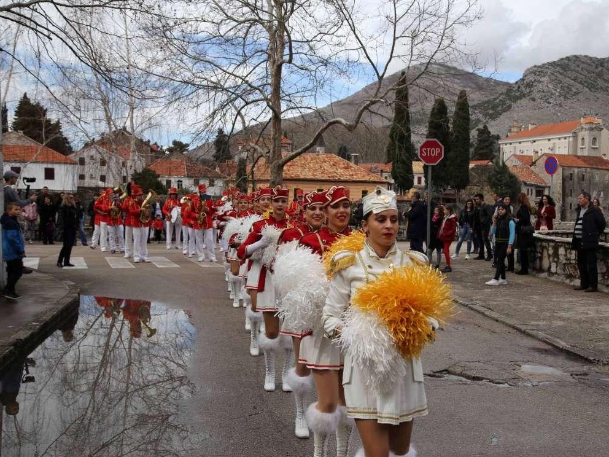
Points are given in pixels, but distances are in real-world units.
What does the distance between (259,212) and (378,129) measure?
9.98 m

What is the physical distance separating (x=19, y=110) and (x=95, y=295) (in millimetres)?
56074

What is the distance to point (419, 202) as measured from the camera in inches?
621

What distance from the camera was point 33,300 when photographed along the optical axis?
1059 centimetres

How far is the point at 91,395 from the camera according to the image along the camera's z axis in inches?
236

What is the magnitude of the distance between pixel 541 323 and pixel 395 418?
23.7ft

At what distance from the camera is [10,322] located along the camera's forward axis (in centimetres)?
867

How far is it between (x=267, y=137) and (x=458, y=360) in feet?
47.7

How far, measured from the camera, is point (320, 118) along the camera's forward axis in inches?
726

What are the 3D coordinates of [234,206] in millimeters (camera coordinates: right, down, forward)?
(-1423, -454, 12710)

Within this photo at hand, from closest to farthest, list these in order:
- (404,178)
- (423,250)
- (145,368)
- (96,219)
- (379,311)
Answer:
(379,311), (145,368), (423,250), (96,219), (404,178)

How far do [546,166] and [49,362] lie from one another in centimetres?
1309

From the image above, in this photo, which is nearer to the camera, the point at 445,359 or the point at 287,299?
the point at 287,299

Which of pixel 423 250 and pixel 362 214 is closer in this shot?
pixel 362 214

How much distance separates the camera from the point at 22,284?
12.3 metres

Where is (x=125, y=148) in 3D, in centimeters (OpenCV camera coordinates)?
(-1084, -482, 3805)

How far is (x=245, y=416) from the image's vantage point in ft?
18.0

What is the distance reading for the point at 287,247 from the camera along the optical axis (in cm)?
510

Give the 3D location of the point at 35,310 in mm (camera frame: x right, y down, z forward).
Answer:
(-4140, 1263, 9700)

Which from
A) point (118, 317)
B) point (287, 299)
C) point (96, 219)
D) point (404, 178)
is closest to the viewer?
point (287, 299)

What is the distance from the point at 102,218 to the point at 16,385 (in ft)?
52.3

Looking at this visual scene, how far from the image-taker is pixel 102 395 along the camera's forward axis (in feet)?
19.7

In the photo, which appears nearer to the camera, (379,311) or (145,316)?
(379,311)
